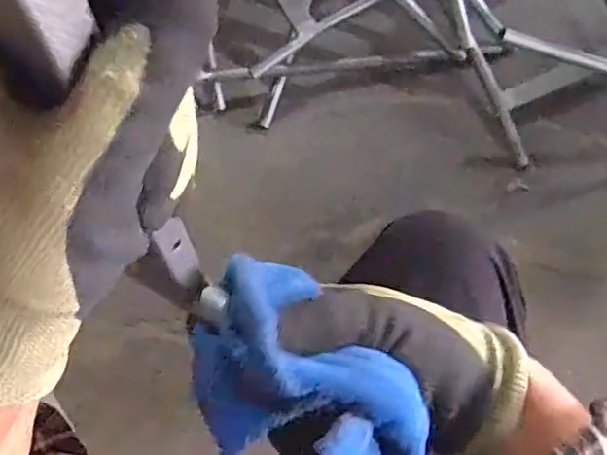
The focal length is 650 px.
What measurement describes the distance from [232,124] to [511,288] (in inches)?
25.18

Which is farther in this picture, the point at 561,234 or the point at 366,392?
the point at 561,234

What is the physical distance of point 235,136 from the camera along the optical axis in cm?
104.1

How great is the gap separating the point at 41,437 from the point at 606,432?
0.254m

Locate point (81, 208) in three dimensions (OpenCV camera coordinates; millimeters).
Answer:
(-56, -5, 162)

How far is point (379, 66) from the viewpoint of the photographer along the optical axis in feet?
3.414

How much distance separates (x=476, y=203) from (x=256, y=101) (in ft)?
1.242

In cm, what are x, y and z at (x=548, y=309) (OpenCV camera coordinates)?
(39.3, 13.4, 104.6)

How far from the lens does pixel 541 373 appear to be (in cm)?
31.1

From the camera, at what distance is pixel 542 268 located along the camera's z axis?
1058 mm

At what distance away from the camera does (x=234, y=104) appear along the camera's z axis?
1.041 m

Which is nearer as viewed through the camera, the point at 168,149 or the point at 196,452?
the point at 168,149

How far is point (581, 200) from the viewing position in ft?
3.574

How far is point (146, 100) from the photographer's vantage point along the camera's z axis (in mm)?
153

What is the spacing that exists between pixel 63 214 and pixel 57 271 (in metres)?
0.022

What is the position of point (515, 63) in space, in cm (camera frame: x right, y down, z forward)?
(34.9, -26.9, 110.5)

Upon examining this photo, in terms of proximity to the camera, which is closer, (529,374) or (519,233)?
(529,374)

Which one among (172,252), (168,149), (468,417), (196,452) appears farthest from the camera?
(196,452)

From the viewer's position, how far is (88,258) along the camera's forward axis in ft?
0.576

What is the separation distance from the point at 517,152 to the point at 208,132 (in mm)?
479

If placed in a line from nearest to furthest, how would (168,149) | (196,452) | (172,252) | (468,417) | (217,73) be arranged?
(168,149) < (172,252) < (468,417) < (196,452) < (217,73)

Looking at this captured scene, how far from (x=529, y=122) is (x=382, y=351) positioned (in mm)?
939

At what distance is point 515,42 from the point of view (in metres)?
1.104
